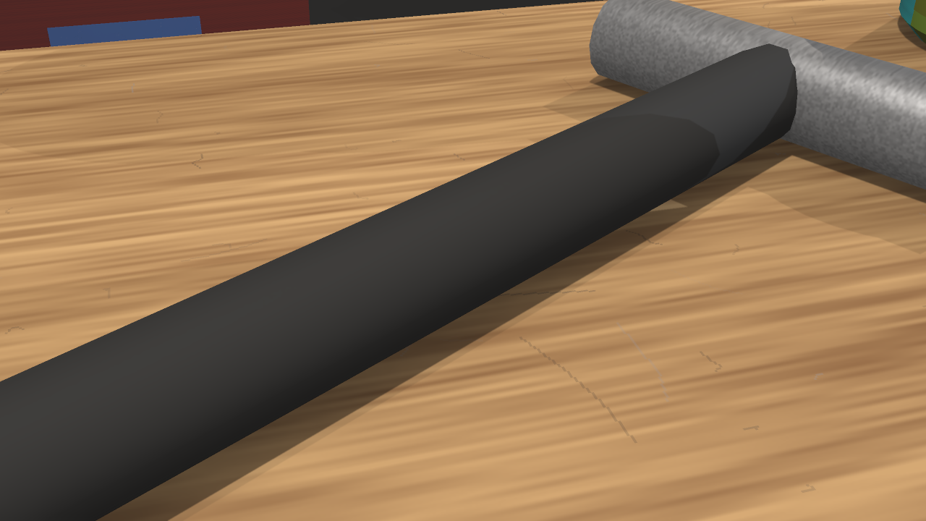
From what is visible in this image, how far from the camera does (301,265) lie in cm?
17.9

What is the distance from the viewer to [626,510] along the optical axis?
6.54 inches

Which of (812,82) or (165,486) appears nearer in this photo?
(165,486)

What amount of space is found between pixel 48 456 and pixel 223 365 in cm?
2.9

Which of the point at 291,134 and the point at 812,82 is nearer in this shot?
the point at 812,82

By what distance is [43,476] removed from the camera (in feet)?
0.473

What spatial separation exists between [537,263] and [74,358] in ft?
0.300

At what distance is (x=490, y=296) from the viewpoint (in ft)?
0.668

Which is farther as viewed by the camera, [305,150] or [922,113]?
[305,150]

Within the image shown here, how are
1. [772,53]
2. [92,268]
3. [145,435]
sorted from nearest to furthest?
[145,435], [92,268], [772,53]

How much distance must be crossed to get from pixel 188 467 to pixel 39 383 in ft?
0.091

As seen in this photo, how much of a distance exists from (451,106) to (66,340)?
13.6cm

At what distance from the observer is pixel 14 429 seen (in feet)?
0.474

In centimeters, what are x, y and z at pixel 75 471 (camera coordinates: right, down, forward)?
(-5.4, 3.0, 14.7)

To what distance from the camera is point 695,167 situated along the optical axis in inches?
9.44

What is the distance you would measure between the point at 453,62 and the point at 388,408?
0.168 m

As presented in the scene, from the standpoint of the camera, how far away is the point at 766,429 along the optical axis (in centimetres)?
18.3

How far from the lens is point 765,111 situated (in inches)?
10.09

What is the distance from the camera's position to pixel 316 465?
0.571 feet

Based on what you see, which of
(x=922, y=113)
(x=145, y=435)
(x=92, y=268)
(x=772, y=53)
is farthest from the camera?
(x=772, y=53)

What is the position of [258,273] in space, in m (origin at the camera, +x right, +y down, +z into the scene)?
(-0.034, 0.002, 0.177)

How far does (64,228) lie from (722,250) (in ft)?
0.488

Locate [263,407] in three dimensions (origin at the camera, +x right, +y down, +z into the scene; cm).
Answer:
(-3.2, 2.4, 16.9)
